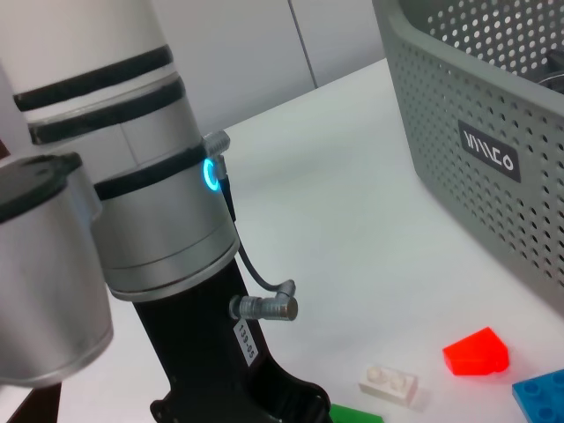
Question: Which is closer: the white table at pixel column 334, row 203, the storage bin?
Answer: Should be the storage bin.

Question: Please, the length of the red block at pixel column 476, row 352?
Answer: 1.3 in, roughly.

